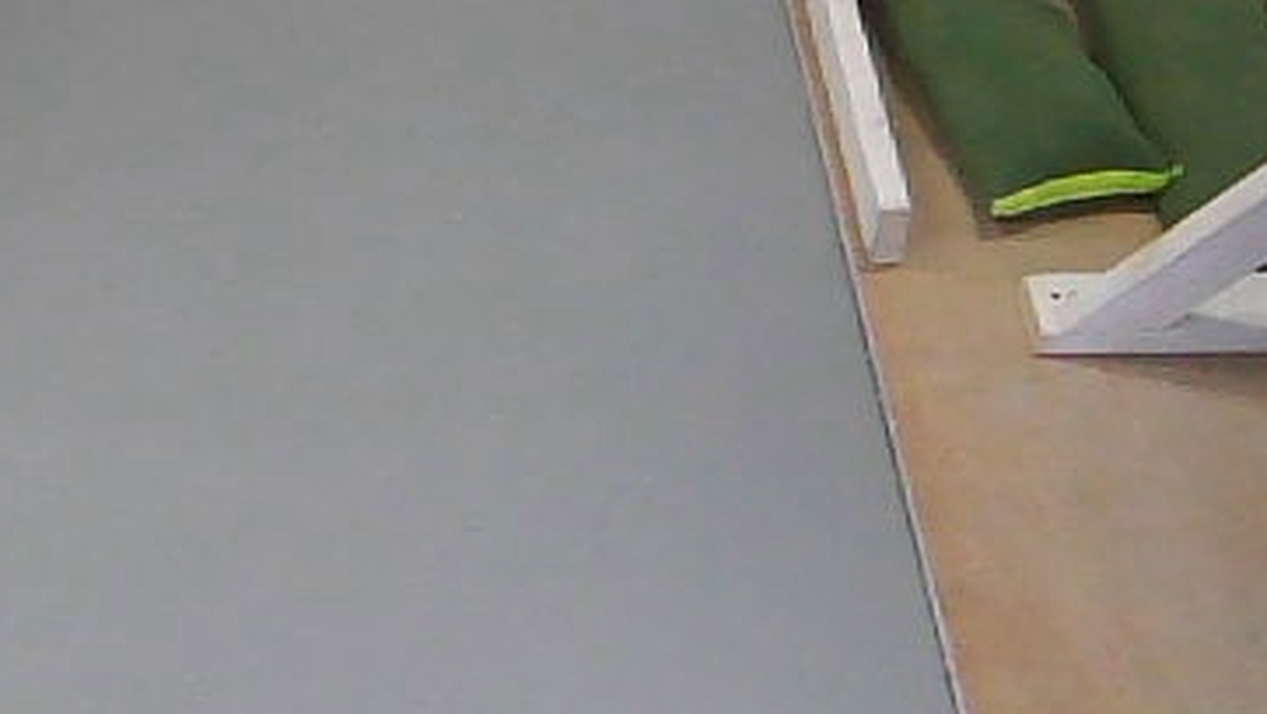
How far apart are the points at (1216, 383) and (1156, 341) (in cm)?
7.0
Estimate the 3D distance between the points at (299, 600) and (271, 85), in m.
0.69
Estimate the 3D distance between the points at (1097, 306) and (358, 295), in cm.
72.1
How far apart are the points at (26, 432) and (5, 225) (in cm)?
28.7
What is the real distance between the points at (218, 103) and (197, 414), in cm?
46.5
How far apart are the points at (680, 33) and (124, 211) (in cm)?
66.7
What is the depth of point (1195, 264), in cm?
160.0
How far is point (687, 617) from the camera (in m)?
1.49
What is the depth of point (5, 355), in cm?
170.4
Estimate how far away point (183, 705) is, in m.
1.45
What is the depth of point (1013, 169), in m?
1.75
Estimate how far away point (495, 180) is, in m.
1.85
